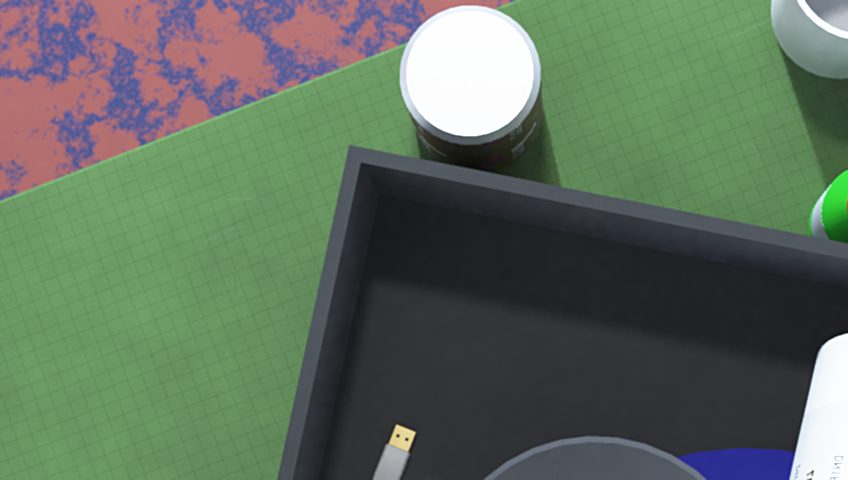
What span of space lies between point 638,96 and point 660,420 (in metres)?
0.18

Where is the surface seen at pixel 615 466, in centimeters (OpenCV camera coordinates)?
(9.9, 11.8, 115.0)

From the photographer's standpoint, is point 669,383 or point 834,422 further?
point 669,383

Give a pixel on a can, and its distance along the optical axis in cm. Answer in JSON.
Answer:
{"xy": [473, 88], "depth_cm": 115.5}

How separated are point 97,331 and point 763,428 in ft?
1.25

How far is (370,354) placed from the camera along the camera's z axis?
1.25 metres

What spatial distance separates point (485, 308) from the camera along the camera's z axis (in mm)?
1248

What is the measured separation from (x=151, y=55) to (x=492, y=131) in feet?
3.55

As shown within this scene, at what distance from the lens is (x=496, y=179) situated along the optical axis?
1138 millimetres

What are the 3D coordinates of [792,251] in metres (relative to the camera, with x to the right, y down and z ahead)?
(0.189, 0.006, 1.136)

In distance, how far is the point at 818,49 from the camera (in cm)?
119.9

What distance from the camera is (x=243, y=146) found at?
4.172 ft

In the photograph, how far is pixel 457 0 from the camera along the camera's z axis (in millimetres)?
2171

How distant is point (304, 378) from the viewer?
113.2 cm

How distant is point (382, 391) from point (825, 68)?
30.6cm

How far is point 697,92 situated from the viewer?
4.130 ft
